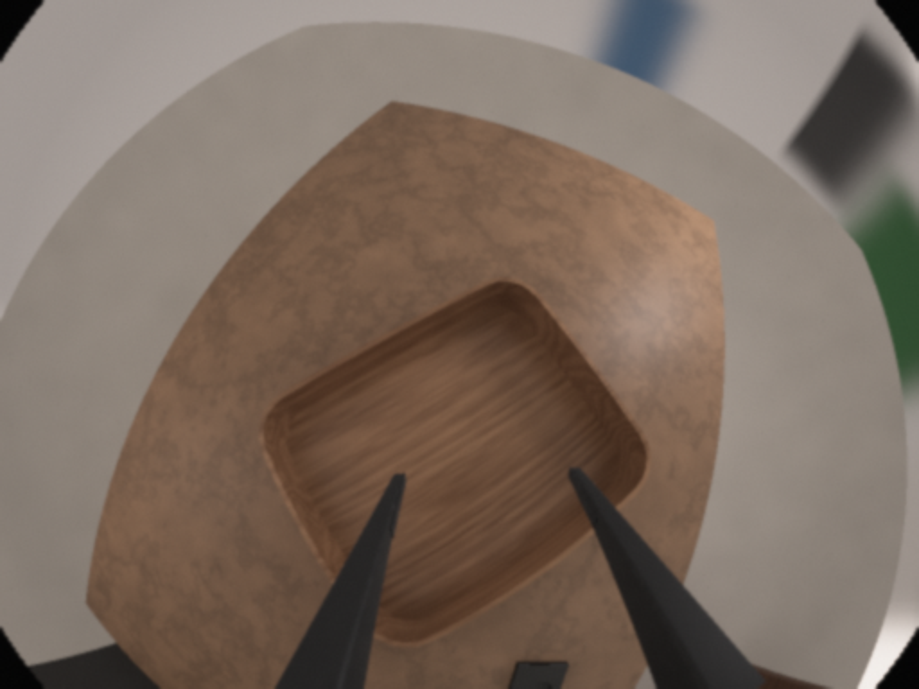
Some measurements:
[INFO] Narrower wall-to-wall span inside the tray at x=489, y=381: 0.258 meters
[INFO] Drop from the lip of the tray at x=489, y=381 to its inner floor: 0.057 meters
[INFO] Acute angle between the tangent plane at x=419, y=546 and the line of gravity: 90 deg
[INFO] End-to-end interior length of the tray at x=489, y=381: 0.313 meters
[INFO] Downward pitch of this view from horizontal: 66 deg
